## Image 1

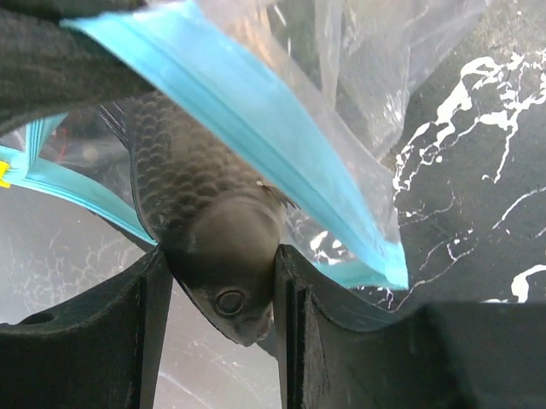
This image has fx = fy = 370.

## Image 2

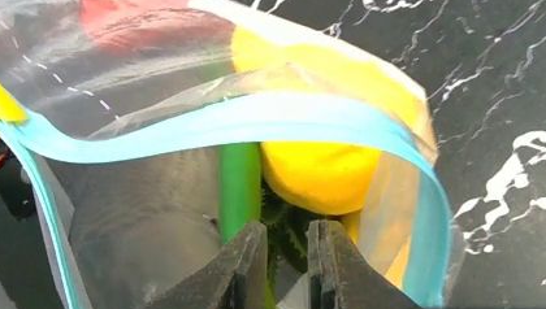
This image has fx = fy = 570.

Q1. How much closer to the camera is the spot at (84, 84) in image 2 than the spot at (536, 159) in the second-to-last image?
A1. 12.3 centimeters

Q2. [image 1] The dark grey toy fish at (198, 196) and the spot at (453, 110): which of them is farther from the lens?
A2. the spot at (453, 110)

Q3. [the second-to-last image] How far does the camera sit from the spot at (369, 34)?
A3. about 26.3 centimeters

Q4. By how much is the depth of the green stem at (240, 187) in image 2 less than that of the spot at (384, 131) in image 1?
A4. 10.6 centimeters

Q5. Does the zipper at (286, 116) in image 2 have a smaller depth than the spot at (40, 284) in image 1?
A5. yes

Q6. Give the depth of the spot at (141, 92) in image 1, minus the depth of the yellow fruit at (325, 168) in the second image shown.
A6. -13.3 centimeters

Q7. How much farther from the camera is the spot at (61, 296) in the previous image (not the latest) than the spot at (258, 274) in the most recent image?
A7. 38.7 centimeters

